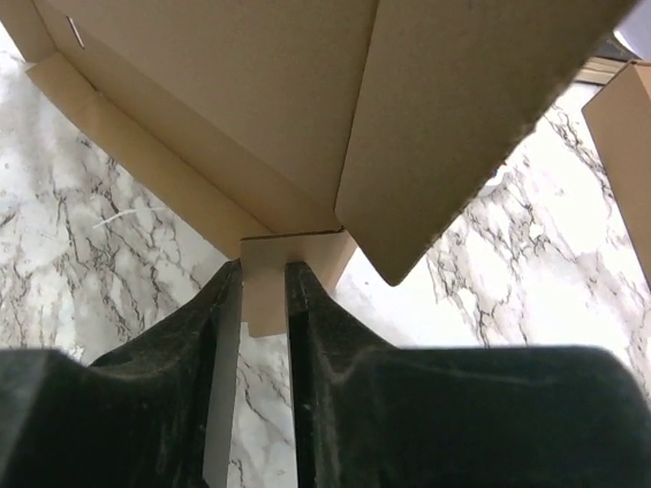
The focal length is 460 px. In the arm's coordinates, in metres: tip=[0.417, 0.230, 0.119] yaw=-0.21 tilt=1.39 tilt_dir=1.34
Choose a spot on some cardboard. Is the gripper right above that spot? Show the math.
Cardboard: pixel (619, 113)
Spot straight below the gripper: (263, 269)
Error right in the image ≈ 0.252 m
Error up in the image ≈ 0.154 m
Image right, in the arm's axes = (cos(yaw), sin(yaw)) = (cos(-0.21), sin(-0.21)) = (0.978, -0.208)
Image up, in the arm's axes = (-sin(yaw), cos(yaw)) = (0.208, 0.978)
Move = error right × image right + error up × image up = 0.252 × (0.978, -0.208) + 0.154 × (0.208, 0.978) = (0.278, 0.098) m
Target = tip + move = (0.417, 0.230) + (0.278, 0.098) = (0.695, 0.328) m
Distance to move = √(0.278² + 0.098²) = 0.295 m
Lined up (within 0.02 m)? 0.295 ≥ 0.02, so no
